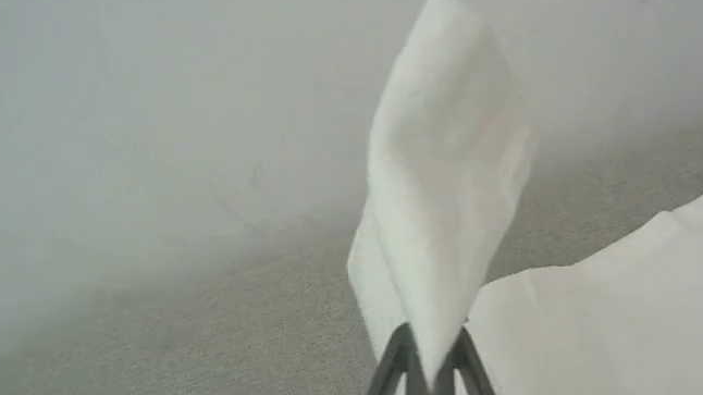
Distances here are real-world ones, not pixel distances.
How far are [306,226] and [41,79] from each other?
211 millimetres

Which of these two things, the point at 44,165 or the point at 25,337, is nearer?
the point at 44,165

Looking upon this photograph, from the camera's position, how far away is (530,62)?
1.346 ft

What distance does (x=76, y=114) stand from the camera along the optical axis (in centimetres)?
41.0

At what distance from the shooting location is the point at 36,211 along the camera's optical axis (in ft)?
1.483

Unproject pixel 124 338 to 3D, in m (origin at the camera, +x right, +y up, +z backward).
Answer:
(-0.144, -0.092, -0.362)

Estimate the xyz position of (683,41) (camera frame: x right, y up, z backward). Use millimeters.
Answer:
(269, 130, -407)

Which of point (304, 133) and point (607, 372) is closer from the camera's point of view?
point (607, 372)

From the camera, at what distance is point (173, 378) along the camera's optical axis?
1.044 ft

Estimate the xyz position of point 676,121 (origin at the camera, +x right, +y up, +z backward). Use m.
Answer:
(0.293, 0.072, -0.450)

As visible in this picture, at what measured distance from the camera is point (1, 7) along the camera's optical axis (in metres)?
0.365

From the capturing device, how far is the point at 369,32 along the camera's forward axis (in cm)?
39.0

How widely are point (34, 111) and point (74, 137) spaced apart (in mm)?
28

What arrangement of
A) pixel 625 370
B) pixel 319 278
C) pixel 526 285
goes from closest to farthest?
1. pixel 625 370
2. pixel 526 285
3. pixel 319 278

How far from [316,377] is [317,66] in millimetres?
224

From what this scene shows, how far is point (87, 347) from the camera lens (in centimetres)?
36.9

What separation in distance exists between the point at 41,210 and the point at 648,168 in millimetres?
448

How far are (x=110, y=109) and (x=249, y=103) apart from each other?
0.093 metres

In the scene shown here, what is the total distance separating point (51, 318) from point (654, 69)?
57.1cm

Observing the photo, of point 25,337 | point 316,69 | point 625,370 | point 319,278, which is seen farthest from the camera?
point 25,337

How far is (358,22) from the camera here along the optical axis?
1.267 feet

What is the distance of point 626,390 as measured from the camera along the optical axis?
20.8 centimetres

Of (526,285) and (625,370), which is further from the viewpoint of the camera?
(526,285)
